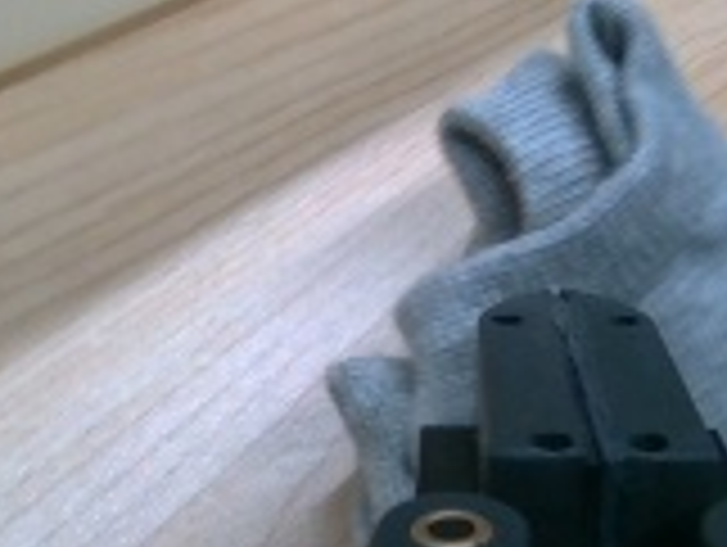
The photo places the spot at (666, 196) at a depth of 9.7cm.
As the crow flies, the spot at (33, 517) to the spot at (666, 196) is 8.1cm.
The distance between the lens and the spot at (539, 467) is 6.7cm.
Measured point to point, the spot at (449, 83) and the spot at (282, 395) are 7.0cm apart.
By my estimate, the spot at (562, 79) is 10.3cm from the camera.
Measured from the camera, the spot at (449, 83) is 17.4cm away.
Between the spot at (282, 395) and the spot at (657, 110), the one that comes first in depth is the spot at (657, 110).
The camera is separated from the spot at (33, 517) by 11.8cm.
